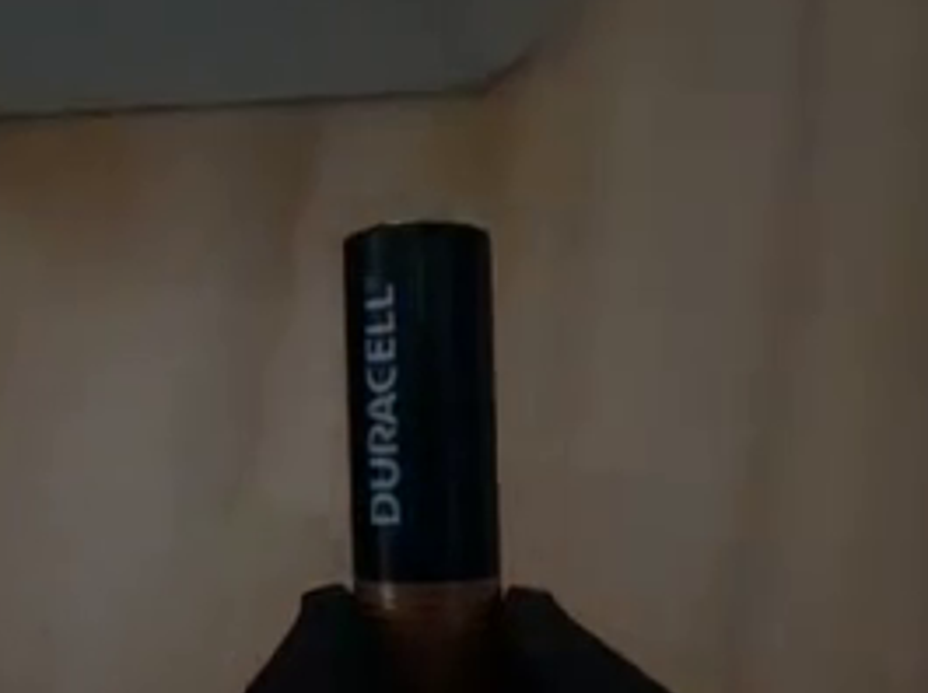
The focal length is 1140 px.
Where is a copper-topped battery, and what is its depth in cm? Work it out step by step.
Location: (418, 264)
Opposite edges: (350, 493), (494, 489)
Span in pixels = √((494 - 350)² + (493 - 489)²) = 144 px
Physical span ≈ 1.3 cm
Depth = focal length × physical span / span in pixels = 1140 × 1.3 / 144 = 10.3 cm
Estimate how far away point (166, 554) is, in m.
0.22
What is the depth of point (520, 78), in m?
0.21
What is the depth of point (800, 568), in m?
0.17
